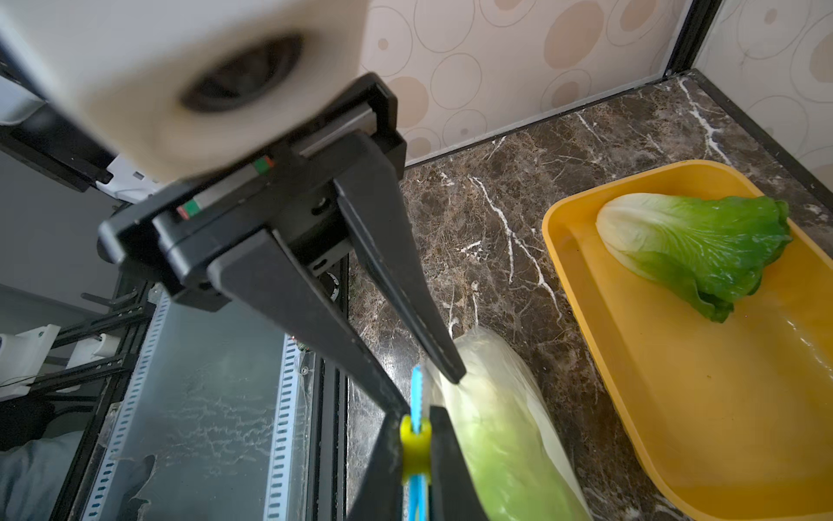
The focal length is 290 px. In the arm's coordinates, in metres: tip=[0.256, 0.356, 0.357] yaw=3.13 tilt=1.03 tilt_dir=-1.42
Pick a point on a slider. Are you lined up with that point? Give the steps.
Slider: pixel (414, 444)
Going straight down, the gripper lands at: (416, 424)
Error right in the picture ≈ 0.004 m
Error up in the picture ≈ -0.005 m
Picture right, in the arm's axes = (cos(yaw), sin(yaw)) = (cos(3.13), sin(3.13)) = (-1.000, 0.012)
Picture up, in the arm's axes = (-sin(yaw), cos(yaw)) = (-0.012, -1.000)
Move = error right × picture right + error up × picture up = 0.004 × (-1.000, 0.012) + (-0.005) × (-0.012, -1.000) = (-0.004, 0.005) m
Target = tip + move = (0.256, 0.356) + (-0.004, 0.005) = (0.252, 0.361) m
Distance to move = √((-0.004)² + 0.005²) = 0.006 m
Lined up (within 0.02 m)? 0.006 < 0.02, so yes
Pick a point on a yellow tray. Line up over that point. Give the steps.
Yellow tray: pixel (721, 429)
Going straight down, the gripper lands at: (416, 424)
Error right in the picture ≈ 0.253 m
Error up in the picture ≈ 0.013 m
Picture right, in the arm's axes = (cos(yaw), sin(yaw)) = (cos(3.13), sin(3.13)) = (-1.000, 0.012)
Picture up, in the arm's axes = (-sin(yaw), cos(yaw)) = (-0.012, -1.000)
Move = error right × picture right + error up × picture up = 0.253 × (-1.000, 0.012) + 0.013 × (-0.012, -1.000) = (-0.253, -0.010) m
Target = tip + move = (0.256, 0.356) + (-0.253, -0.010) = (0.003, 0.346) m
Distance to move = √((-0.253)² + (-0.010)²) = 0.253 m
Lined up already (within 0.02 m)? 0.253 ≥ 0.02, so no
